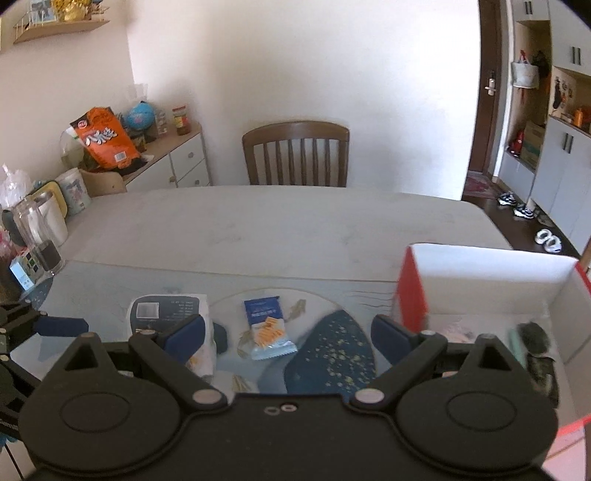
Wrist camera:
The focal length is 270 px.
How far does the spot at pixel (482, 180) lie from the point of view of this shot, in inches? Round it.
91 inches
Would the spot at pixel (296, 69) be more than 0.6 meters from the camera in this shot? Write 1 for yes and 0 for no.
1
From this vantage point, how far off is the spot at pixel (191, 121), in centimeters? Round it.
115 centimeters
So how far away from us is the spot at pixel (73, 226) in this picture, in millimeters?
597 millimeters
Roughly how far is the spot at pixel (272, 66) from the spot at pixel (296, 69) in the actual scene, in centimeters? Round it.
10 centimeters
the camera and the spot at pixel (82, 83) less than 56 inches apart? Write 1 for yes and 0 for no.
1
